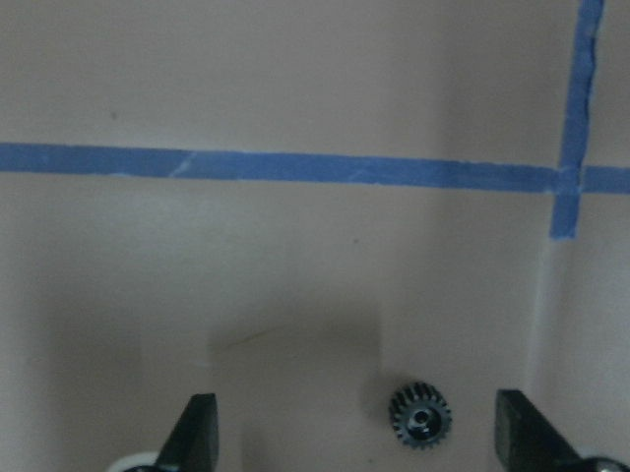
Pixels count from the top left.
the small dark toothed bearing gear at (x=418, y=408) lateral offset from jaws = 2.5 cm right
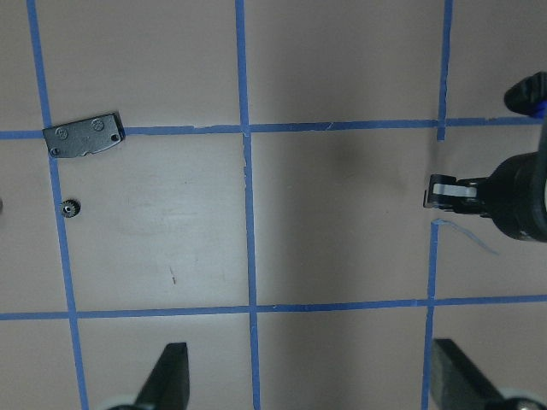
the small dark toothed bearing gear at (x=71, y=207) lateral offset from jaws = 26.9 cm left
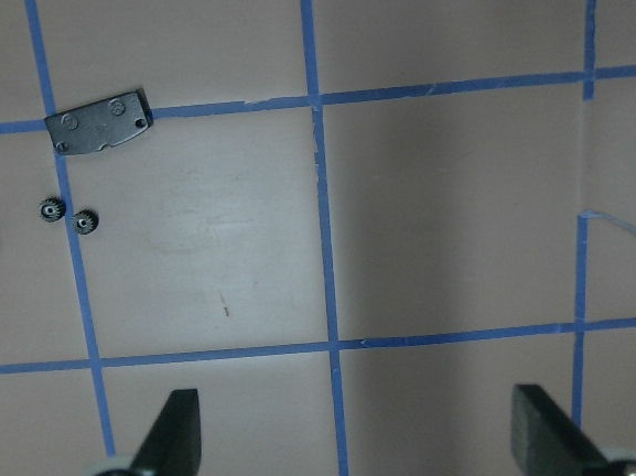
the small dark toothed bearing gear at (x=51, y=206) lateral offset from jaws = 25.8 cm left
